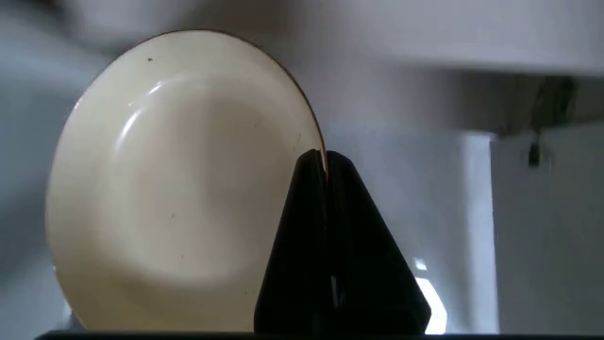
- How far away does the point at (380, 43) sit from the point where this was shot? Report lengths in centimeters.
- 46.9 cm.
- Which is further into the scene, the point at (583, 120) or the point at (48, 134)?
- The point at (48, 134).
- Tell me if the point at (324, 79) is beyond 100 cm from the camera. (yes/no)
- No.
- Need depth of the point at (315, 76) from the camera. Report lengths in centimeters.
- 49.3 cm.
